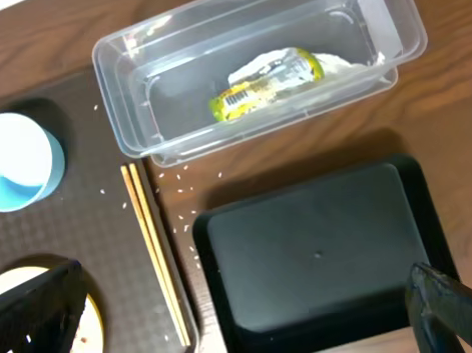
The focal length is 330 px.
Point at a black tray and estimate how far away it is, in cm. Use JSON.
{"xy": [310, 248], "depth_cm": 39.9}
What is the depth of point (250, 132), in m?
0.41
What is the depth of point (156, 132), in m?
0.42
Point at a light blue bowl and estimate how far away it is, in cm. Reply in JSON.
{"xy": [11, 159], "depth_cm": 43.2}
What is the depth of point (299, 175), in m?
0.41
